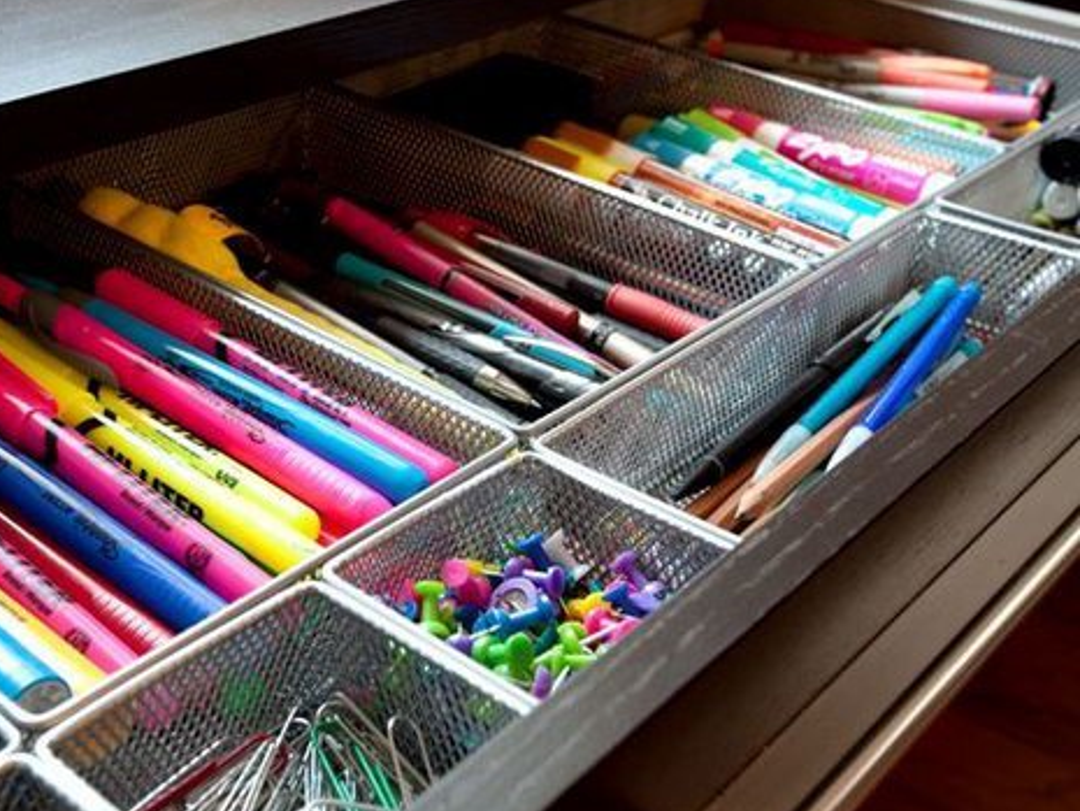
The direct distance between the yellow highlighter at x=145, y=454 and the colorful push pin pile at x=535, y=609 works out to 11 centimeters.
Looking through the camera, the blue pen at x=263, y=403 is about 63 centimeters away.
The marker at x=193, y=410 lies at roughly 63 centimeters from the camera.
